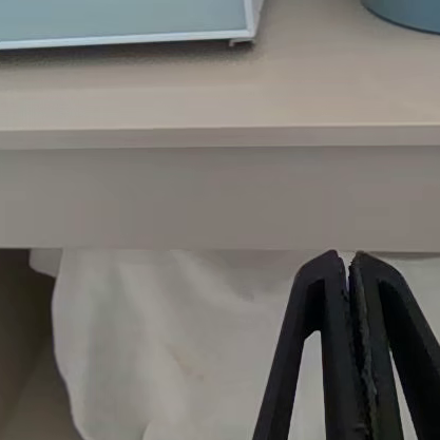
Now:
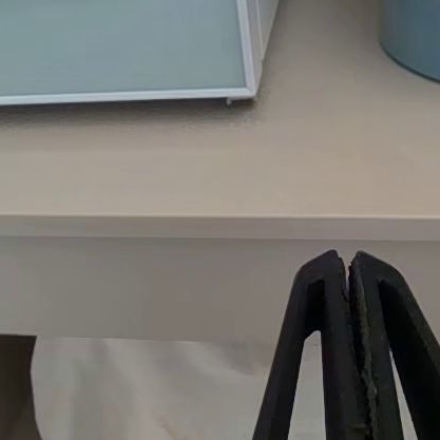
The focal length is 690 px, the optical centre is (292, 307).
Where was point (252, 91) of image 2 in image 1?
[252, 33]
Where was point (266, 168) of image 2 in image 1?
[263, 93]
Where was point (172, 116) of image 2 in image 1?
[183, 57]
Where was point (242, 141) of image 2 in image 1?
[243, 75]
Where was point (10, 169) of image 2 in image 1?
[46, 98]
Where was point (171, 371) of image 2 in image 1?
[179, 301]
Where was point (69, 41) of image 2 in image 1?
out of view
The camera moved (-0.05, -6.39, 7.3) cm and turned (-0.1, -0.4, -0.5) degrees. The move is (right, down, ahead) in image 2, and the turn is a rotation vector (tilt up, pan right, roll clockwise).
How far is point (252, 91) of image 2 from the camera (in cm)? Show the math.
In image 1: (252, 33)
Lens distortion: small
Corrected for the turn = (252, 33) rotated by (0.1, 0.4, 0.5) degrees = (259, 31)
Shift in y = 31 − 91 = -60 px
Pixels from centre = 31 − 307 = -276 px
Depth = (focal length × move down − pixels from centre × move ahead) / shift = (690 × (-6.39) − (-276) × 7.3) / (-60) = (-4409.1 − (-2014.8)) / (-60) = -2394.3 / (-60) = 39.9 cm
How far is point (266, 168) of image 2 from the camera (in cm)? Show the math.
In image 1: (263, 93)
Lens distortion: small
Corrected for the turn = (263, 93) rotated by (0.1, 0.4, 0.5) degrees = (270, 92)
Shift in y = 92 − 168 = -76 px
Pixels from centre = 92 − 307 = -215 px
Depth = (focal length × move down − pixels from centre × move ahead) / shift = (690 × (-6.39) − (-215) × 7.3) / (-76) = (-4409.1 − (-1569.5)) / (-76) = -2839.6 / (-76) = 37.4 cm
